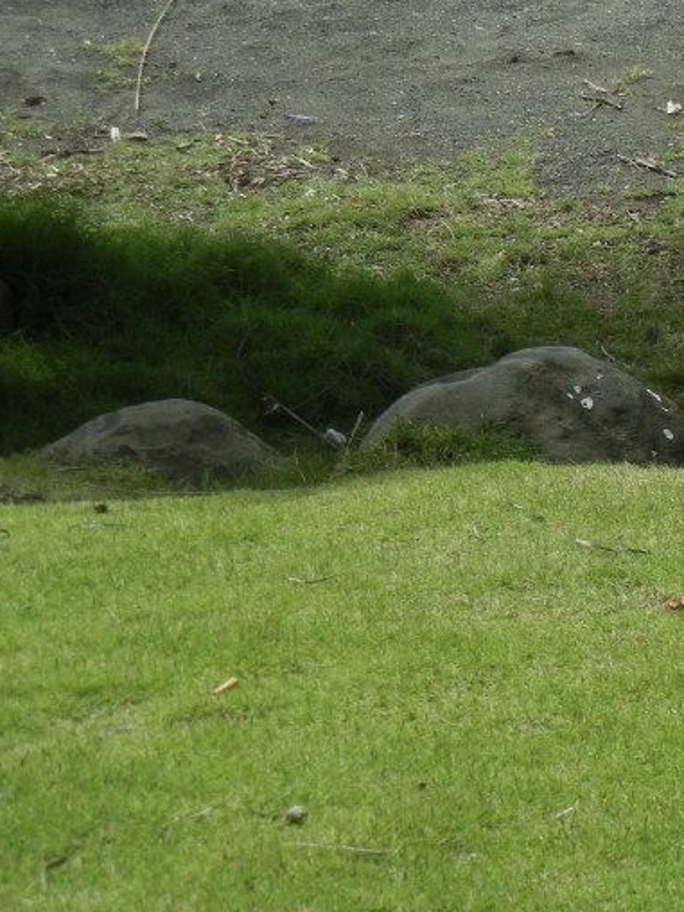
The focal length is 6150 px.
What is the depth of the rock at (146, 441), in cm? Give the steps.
Endpoints: (54, 441), (272, 468)
Actual size ≈ 33.2 cm
Size in the image = √((272 − 54)² + (468 − 441)²) = 220 px
Distance from the camera = focal length × actual size ÷ size in the image = 6150 × 33.2 ÷ 220 = 928.1 cm
